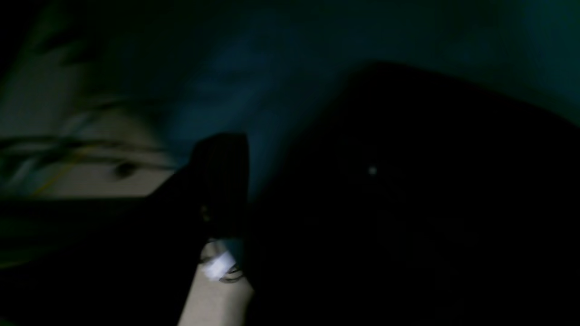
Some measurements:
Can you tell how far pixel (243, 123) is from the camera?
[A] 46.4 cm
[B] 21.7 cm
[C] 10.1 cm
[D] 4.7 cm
[B]
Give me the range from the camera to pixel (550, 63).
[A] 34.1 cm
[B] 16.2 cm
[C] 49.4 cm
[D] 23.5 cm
[B]
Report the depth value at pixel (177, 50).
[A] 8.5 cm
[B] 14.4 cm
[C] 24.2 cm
[C]
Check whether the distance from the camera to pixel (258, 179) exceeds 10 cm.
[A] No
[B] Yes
[B]
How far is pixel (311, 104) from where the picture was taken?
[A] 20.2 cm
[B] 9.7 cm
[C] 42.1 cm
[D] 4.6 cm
[A]
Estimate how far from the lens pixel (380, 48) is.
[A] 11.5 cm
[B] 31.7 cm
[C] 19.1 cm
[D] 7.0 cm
[C]
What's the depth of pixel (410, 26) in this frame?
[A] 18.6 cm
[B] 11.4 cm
[A]
